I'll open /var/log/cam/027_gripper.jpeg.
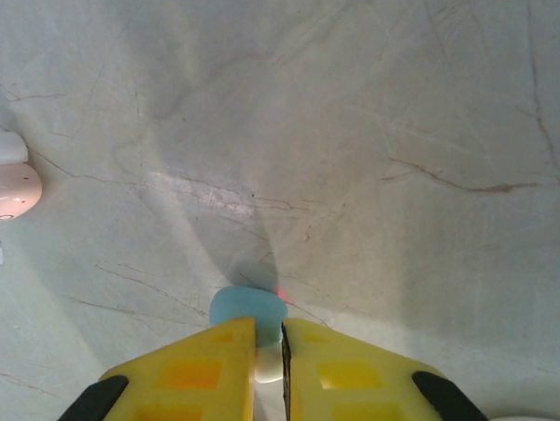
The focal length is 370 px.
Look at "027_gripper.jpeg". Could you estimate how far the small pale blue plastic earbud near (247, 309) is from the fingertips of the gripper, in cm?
1.2 centimeters

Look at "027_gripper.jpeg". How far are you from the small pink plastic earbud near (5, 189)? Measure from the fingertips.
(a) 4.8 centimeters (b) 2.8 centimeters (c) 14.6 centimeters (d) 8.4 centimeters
d

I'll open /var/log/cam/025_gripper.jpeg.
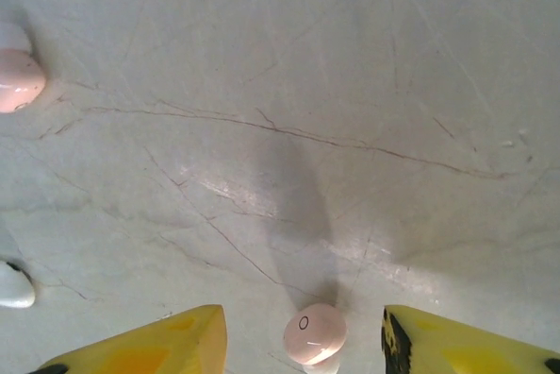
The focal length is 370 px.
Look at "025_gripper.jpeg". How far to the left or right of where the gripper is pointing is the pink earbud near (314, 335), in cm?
0.4 centimeters to the right

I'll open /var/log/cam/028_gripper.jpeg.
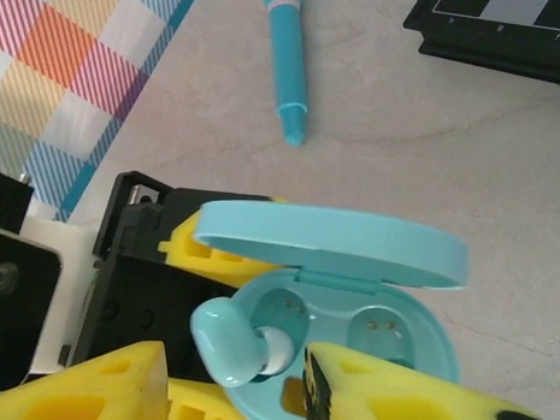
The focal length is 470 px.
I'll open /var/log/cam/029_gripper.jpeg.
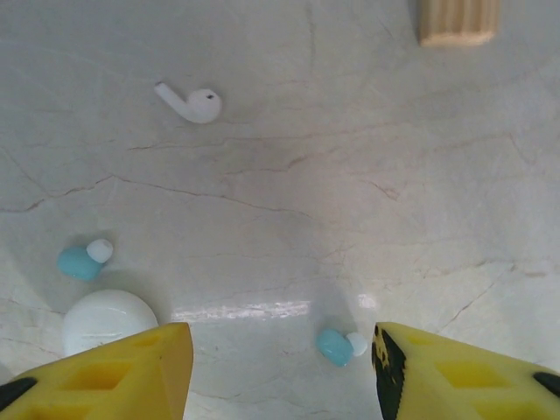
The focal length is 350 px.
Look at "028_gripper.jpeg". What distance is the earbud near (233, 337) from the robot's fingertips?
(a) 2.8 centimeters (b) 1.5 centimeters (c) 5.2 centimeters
b

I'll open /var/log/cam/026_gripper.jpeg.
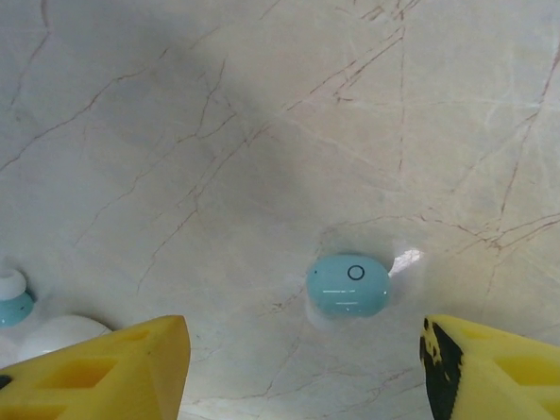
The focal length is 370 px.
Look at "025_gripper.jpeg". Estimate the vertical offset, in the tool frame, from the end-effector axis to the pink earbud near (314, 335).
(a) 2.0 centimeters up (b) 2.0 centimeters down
b

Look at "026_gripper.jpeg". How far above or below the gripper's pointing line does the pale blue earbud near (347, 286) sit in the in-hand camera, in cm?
1.0 centimeters up

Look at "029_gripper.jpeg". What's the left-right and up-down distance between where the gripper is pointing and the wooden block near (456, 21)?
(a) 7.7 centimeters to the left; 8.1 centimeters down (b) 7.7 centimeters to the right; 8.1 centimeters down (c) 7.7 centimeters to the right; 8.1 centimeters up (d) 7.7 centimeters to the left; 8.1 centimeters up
c

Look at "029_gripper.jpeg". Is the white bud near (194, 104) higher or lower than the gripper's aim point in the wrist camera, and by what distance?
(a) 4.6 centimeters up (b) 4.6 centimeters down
a

